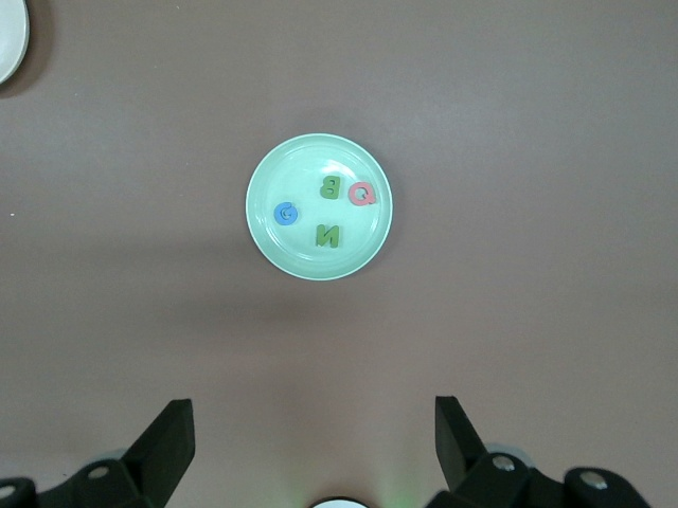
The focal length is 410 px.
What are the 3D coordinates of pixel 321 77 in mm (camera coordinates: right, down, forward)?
(-26, -237, 544)

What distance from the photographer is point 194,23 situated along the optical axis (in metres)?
0.535

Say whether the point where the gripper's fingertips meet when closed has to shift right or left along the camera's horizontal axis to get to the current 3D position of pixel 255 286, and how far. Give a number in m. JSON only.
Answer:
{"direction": "left", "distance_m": 0.115}

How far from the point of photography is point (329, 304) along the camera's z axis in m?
0.604

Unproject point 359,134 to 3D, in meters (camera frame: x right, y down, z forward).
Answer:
(0.025, -0.164, 0.557)

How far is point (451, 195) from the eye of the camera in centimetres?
56.9

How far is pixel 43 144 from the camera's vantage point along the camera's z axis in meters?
0.571

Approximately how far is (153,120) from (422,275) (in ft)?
1.425

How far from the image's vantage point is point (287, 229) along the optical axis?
581mm

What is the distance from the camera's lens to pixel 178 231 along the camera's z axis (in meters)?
0.590

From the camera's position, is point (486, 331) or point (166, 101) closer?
point (166, 101)

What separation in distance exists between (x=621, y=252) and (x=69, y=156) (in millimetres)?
793

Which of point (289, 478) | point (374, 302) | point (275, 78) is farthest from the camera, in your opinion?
point (289, 478)

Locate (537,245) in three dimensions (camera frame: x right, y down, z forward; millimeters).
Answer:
(278, -15, 578)

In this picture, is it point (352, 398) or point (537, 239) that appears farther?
point (352, 398)

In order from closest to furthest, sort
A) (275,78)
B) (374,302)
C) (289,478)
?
(275,78) → (374,302) → (289,478)

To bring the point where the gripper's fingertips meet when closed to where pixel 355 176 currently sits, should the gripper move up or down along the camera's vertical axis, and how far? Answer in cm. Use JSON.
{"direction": "up", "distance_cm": 16.9}

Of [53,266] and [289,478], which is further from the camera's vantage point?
[289,478]

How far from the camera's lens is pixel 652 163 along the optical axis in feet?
1.808

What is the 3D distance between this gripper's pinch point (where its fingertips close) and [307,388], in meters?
0.492

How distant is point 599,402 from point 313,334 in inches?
17.73

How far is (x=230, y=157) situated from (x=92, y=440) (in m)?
0.513

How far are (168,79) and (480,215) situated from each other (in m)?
0.465

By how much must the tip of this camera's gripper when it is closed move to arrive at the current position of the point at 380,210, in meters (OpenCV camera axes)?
(0.065, -0.123, 0.404)

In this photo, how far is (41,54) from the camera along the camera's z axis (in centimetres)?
54.8

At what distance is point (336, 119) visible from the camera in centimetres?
55.4

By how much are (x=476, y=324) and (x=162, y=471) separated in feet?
1.786
